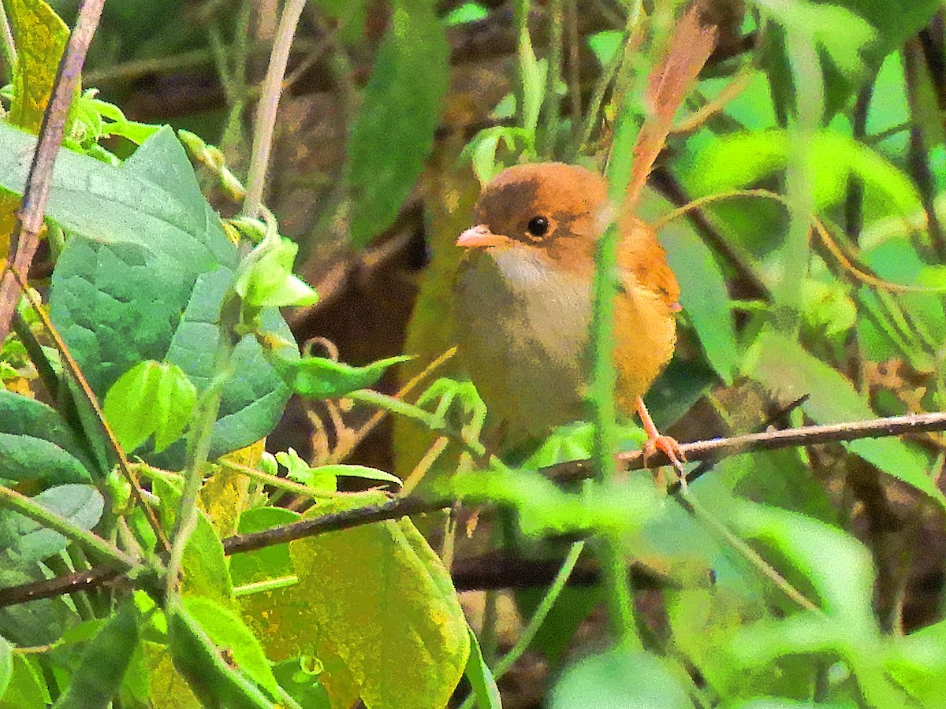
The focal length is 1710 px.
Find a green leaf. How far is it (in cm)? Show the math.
Position in the image: (824, 167)
Endpoints: (694, 157), (912, 183)
Apparent span = sqrt((912 - 694)**2 + (183 - 157)**2) = 220 px
Physical span ~ 4.0 cm
Distance = focal length * physical span / apparent span = 1710 * 4.0 / 220 = 31.1 cm
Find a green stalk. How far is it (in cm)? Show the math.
Position in the image: (202, 443)
Endpoints: (169, 599), (233, 295)
Apparent span = sqrt((233 - 169)**2 + (599 - 295)**2) = 311 px
Physical span ~ 6.7 cm
Distance = focal length * physical span / apparent span = 1710 * 6.7 / 311 = 36.8 cm
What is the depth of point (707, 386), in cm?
55.3
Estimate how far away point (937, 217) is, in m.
0.547
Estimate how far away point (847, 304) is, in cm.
53.0
